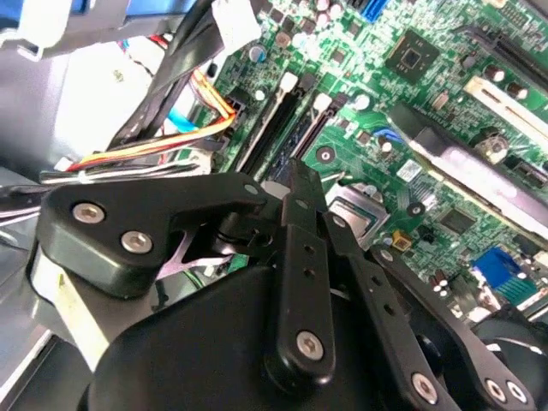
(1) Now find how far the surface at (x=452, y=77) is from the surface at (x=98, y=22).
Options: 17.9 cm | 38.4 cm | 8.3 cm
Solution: 17.9 cm
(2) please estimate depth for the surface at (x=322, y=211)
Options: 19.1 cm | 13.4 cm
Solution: 13.4 cm
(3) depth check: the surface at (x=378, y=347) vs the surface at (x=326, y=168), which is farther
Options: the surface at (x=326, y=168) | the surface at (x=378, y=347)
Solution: the surface at (x=326, y=168)
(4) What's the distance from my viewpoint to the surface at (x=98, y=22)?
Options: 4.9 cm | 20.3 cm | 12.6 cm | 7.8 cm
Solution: 7.8 cm
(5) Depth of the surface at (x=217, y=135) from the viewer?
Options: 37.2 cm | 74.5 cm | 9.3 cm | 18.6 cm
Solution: 18.6 cm
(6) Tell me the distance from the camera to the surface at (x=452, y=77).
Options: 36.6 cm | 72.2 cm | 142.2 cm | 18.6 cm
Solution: 18.6 cm
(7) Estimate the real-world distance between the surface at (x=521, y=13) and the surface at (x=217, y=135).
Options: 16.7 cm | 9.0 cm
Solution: 16.7 cm
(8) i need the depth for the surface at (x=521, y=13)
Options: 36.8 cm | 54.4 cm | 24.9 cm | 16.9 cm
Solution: 16.9 cm
